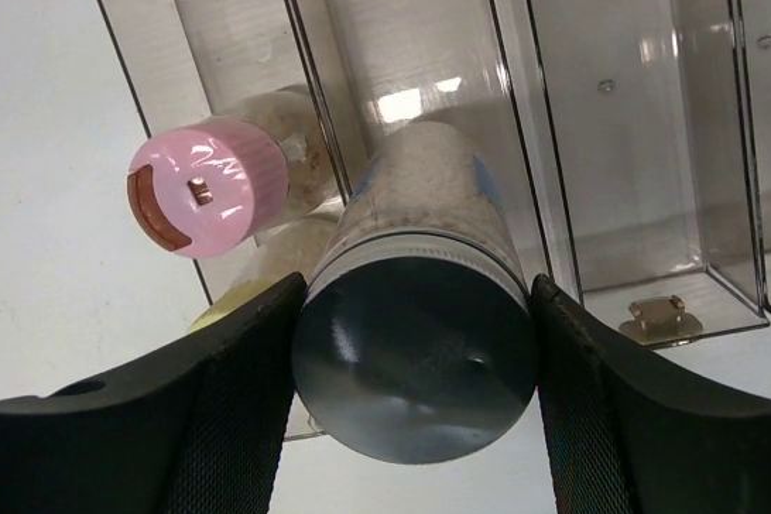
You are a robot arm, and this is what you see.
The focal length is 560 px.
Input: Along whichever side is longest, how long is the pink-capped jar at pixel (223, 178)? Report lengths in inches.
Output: Estimated 3.3 inches.
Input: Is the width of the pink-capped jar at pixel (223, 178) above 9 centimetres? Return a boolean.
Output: false
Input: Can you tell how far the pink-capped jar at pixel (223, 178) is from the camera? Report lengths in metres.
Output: The pink-capped jar at pixel (223, 178) sits about 0.189 metres away.
